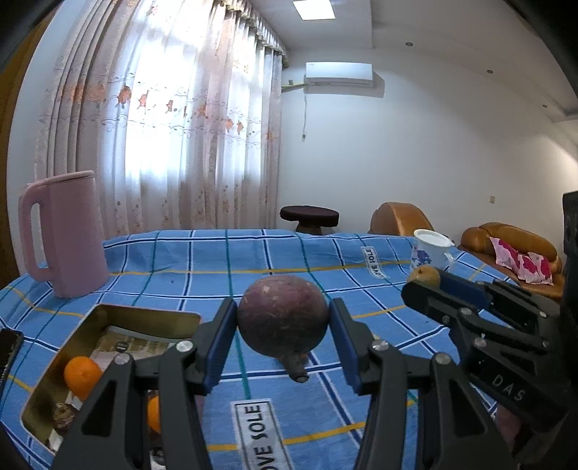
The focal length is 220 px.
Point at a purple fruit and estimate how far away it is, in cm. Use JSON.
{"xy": [281, 313], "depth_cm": 9.8}
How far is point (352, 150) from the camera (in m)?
2.26
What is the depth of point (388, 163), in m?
2.17
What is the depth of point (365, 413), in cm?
14.9
